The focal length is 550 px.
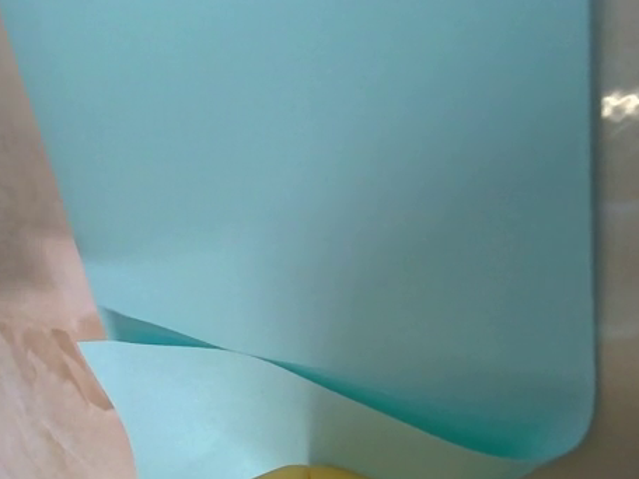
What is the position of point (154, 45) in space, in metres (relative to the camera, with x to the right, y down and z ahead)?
(-0.025, -0.030, 0.086)

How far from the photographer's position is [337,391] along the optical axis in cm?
8.2

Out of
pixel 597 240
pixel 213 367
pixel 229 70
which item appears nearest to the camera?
pixel 597 240

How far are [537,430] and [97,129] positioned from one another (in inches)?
3.44

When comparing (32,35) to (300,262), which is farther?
(32,35)

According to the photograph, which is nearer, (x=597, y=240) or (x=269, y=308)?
(x=597, y=240)

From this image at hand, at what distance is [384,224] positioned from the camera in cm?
7.0

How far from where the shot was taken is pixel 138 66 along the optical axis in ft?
0.295

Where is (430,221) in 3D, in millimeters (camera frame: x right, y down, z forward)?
(13, -2, 66)

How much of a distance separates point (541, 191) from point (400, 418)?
37 millimetres

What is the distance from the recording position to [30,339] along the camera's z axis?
0.148 m

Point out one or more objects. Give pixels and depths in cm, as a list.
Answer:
- paper (310,193): 7.5 cm

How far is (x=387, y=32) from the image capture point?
0.063 meters

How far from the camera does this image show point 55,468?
16.4 centimetres

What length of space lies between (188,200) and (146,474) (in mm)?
75

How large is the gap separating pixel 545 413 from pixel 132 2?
8.2 cm

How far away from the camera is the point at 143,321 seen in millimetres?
110

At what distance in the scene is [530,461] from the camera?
65 mm
